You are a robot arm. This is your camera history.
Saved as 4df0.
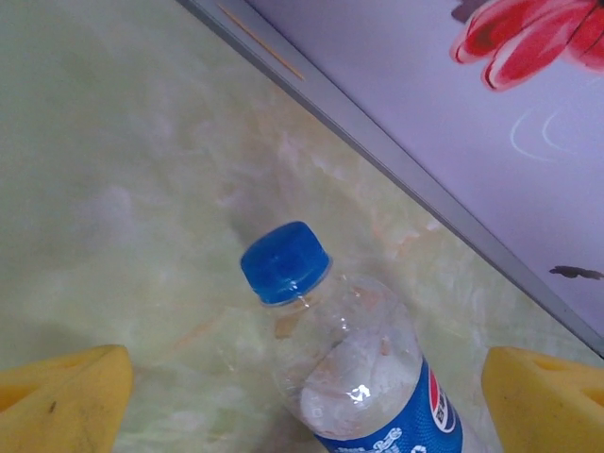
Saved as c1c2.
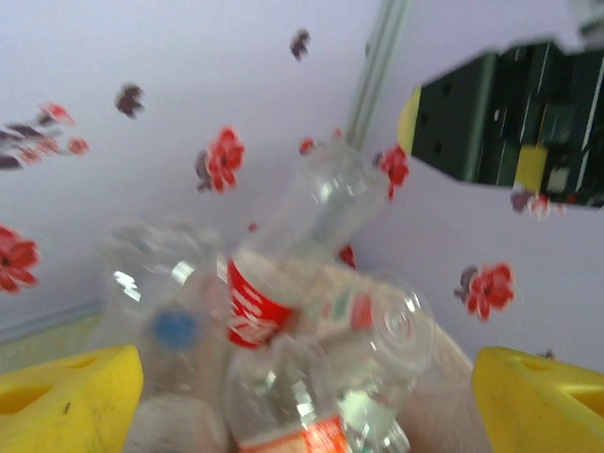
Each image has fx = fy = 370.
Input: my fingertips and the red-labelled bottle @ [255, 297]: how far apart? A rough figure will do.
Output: about 0.17 m
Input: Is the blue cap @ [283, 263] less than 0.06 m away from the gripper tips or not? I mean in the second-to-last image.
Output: yes
